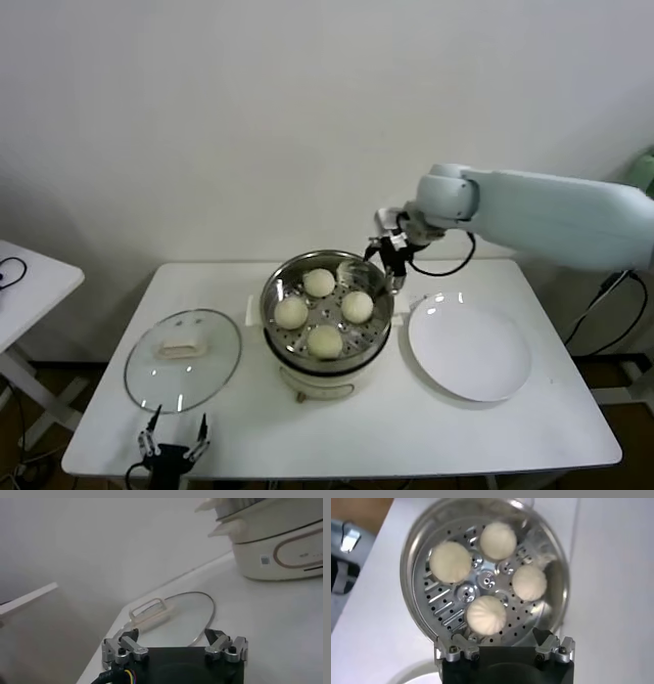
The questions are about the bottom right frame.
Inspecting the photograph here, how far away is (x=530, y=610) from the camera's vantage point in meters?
0.361

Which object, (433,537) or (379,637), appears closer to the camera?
(433,537)

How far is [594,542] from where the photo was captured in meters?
0.522

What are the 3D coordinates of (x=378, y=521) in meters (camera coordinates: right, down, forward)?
(-0.778, -0.465, 1.095)

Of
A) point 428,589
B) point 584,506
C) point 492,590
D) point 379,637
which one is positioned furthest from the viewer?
point 584,506

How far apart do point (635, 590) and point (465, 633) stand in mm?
525

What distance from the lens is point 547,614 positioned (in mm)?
345

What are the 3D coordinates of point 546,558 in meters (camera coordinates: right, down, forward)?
(0.111, -0.072, 0.354)

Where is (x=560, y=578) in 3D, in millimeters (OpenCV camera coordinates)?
(131, -26, 327)

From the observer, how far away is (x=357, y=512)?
1070 millimetres

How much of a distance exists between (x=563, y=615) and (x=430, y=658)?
0.335m

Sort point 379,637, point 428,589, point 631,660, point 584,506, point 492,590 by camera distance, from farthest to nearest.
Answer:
1. point 584,506
2. point 631,660
3. point 379,637
4. point 492,590
5. point 428,589

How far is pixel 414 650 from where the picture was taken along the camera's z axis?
1.344 ft

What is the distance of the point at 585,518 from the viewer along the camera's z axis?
1.974 ft

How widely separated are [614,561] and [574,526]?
0.753 feet

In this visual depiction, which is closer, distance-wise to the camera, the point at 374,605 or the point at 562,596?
the point at 562,596

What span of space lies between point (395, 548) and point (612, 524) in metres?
0.630

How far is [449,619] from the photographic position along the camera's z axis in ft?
1.023

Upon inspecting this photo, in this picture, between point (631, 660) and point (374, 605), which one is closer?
point (374, 605)

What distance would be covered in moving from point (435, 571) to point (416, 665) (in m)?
0.259

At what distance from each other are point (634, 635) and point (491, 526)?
509mm

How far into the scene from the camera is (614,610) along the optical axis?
1.580 feet

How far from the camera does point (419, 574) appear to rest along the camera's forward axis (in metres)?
0.302
